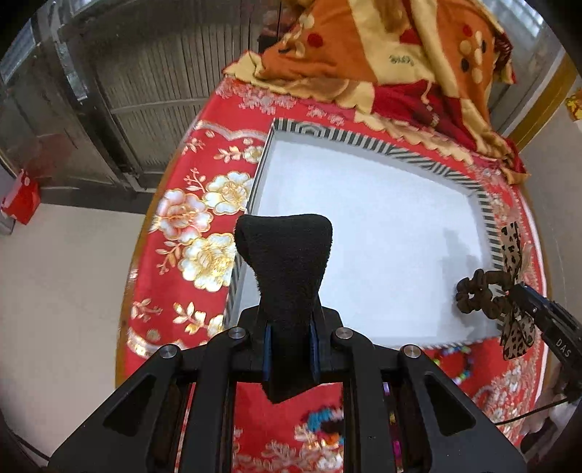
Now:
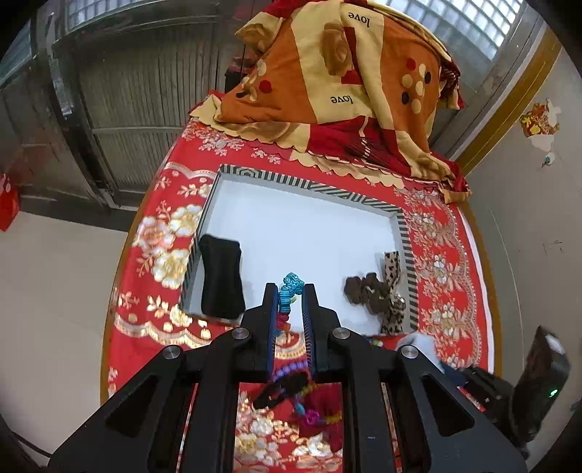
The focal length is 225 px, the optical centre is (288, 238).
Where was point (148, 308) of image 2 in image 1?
[176, 321]
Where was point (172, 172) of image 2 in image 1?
[206, 133]
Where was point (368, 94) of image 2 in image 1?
[429, 57]
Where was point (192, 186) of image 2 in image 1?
[233, 148]
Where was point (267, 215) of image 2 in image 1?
[339, 186]
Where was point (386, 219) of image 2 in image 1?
[464, 198]
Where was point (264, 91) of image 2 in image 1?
[314, 45]
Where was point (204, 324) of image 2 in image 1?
hidden
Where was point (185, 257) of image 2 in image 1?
[229, 244]
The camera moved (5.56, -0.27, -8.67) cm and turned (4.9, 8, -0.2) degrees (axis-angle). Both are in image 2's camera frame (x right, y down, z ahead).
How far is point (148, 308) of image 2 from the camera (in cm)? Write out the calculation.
In image 1: (176, 321)
Lens distortion: too large to triangulate
Depth by eye: about 23.9 cm
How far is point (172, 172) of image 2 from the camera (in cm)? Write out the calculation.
In image 1: (206, 133)
Lens distortion: too large to triangulate
Depth by eye: about 33.2 cm
